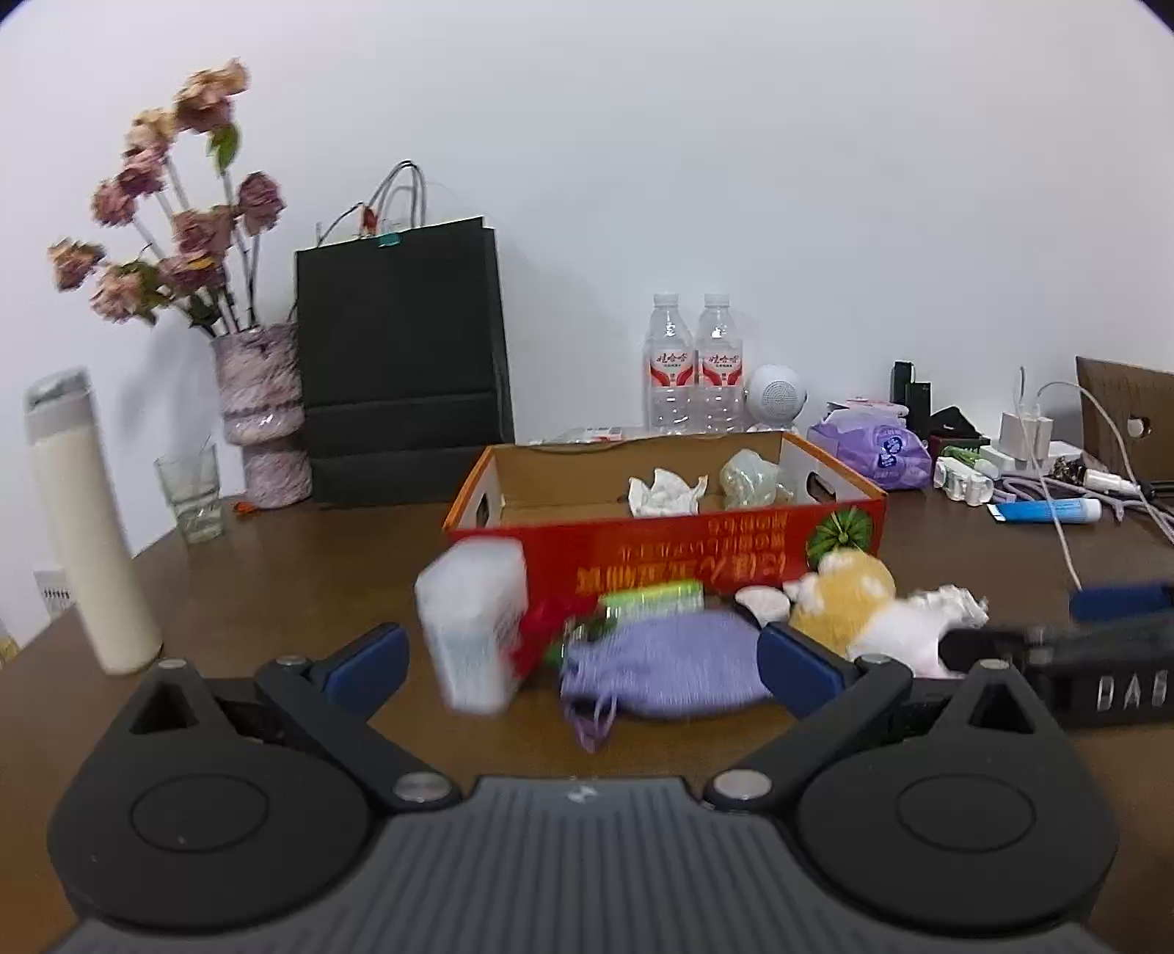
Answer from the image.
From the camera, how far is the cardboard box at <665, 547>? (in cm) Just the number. 37
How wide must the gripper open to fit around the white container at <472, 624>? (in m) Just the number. 0.05
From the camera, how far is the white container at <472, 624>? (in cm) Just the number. 26
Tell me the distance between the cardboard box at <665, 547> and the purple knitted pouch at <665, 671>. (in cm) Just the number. 12
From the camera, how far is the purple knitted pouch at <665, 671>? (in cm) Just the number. 26
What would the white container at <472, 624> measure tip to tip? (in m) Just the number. 0.10
